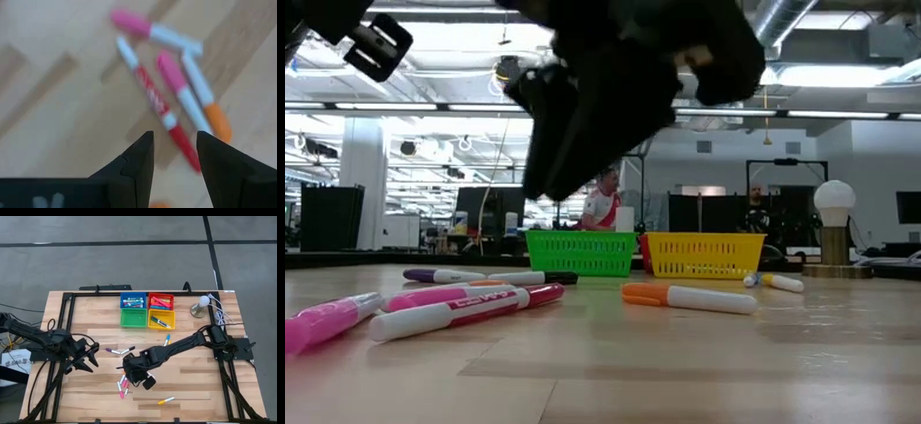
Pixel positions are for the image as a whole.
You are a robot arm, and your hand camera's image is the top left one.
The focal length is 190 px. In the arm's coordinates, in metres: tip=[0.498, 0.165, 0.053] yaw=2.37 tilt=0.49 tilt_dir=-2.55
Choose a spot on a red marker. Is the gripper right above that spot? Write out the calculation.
Red marker: at (157, 107)
Where the gripper would land: (161, 133)
Gap right in the picture ≈ -0.004 m
Gap up in the picture ≈ 0.024 m
Picture right, in the arm's axes = (cos(yaw), sin(yaw)) = (cos(2.37), sin(2.37)) = (-0.717, 0.697)
Picture up, in the arm's axes = (-sin(yaw), cos(yaw)) = (-0.697, -0.717)
Move = gap right × picture right + gap up × picture up = -0.004 × (-0.717, 0.697) + 0.024 × (-0.697, -0.717) = (-0.014, -0.020) m
New position = tip + move = (0.498, 0.165) + (-0.014, -0.020) = (0.484, 0.145) m
Length of the move = √((-0.014)² + (-0.020)²) = 0.024 m
Lined up (within 0.02 m)? 0.024 ≥ 0.02, so no
